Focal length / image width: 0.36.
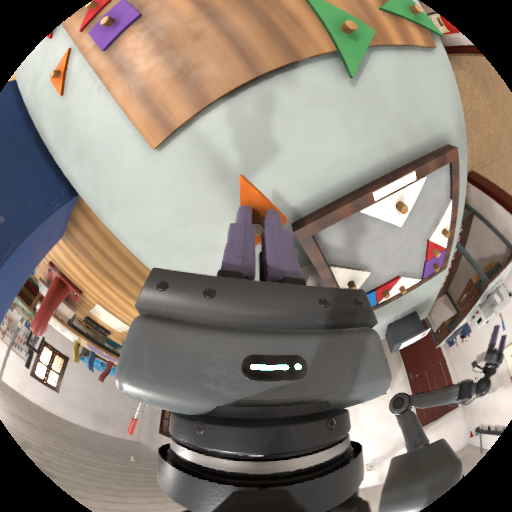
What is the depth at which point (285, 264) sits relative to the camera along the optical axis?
0.094 metres

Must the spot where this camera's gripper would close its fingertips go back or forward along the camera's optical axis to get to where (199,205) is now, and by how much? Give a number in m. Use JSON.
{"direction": "forward", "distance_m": 0.053}

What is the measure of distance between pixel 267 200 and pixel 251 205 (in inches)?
0.53

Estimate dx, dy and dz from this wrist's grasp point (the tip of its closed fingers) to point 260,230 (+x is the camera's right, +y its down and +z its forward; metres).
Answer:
(0.003, 0.008, -0.007)

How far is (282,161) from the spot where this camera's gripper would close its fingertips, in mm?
78

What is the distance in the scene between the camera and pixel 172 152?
0.160 metres

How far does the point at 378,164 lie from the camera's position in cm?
16.3

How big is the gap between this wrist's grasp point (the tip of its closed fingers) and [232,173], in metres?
0.071

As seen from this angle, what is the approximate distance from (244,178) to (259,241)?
60mm

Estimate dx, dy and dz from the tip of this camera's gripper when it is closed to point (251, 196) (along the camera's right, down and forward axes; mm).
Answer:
(-4, -19, -12)

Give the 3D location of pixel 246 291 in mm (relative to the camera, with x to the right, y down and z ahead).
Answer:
(-3, 13, 65)

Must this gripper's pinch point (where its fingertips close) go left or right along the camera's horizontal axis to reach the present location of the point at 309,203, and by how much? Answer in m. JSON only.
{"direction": "right", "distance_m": 0.062}

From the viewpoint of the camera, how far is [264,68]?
0.102m

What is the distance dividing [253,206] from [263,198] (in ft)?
0.035

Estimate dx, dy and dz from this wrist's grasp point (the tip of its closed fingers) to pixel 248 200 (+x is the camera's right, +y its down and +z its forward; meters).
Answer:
(-0.007, -0.016, -0.010)

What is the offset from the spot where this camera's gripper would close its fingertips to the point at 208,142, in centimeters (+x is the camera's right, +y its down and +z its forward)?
(-4.9, -8.7, 0.6)

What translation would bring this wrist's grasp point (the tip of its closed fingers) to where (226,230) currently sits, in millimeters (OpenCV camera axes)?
(-38, -4, 77)

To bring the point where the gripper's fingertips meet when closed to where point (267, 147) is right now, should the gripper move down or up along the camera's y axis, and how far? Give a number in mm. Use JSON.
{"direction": "up", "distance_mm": 81}

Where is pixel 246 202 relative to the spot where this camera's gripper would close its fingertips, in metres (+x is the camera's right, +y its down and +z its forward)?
(-0.008, -0.015, -0.009)

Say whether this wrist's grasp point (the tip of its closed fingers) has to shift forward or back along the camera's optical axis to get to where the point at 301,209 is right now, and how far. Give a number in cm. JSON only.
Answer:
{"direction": "forward", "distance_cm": 5.7}
